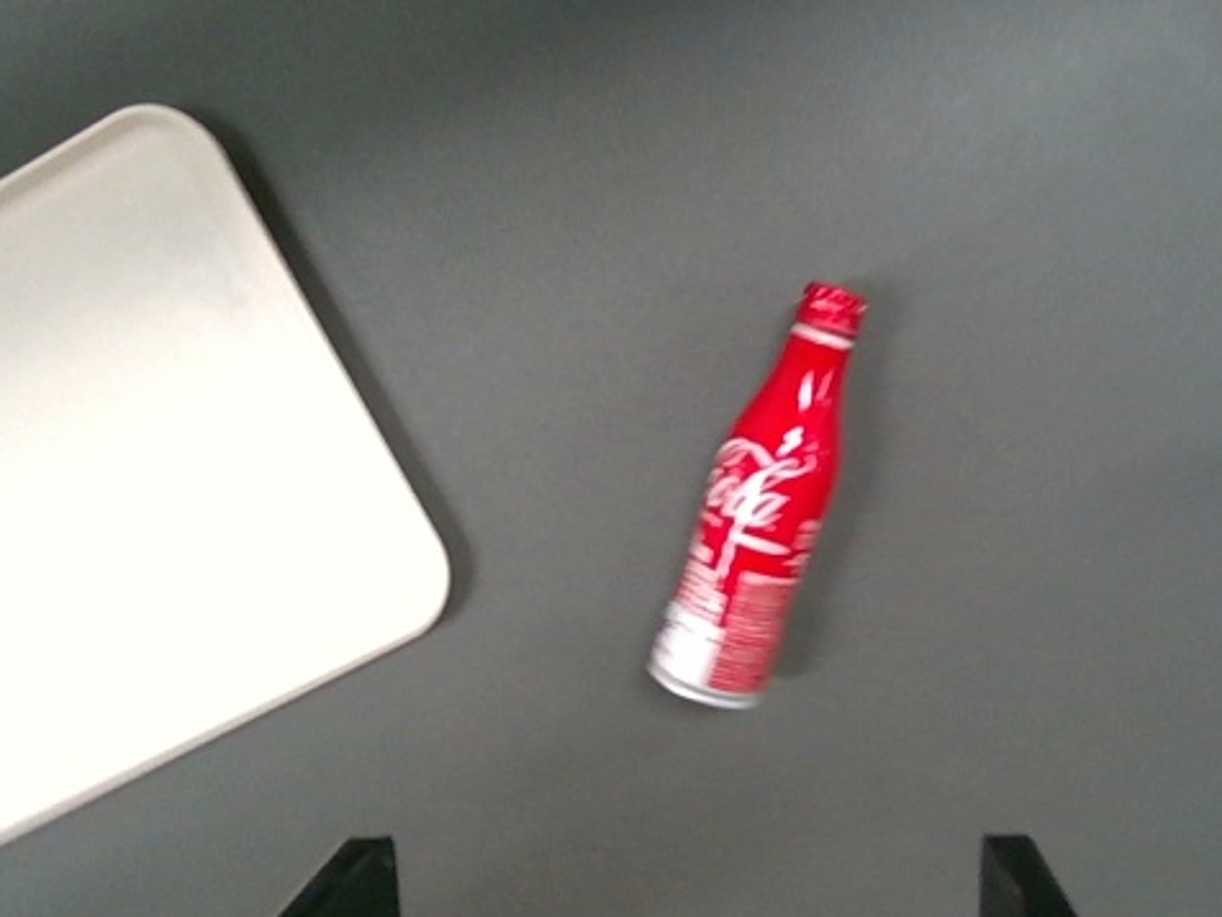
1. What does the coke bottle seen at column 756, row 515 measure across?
Approximately 2.0 inches.
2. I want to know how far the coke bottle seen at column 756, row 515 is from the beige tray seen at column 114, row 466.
Approximately 12.3 inches.
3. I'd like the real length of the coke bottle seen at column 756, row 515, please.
Approximately 7.3 inches.
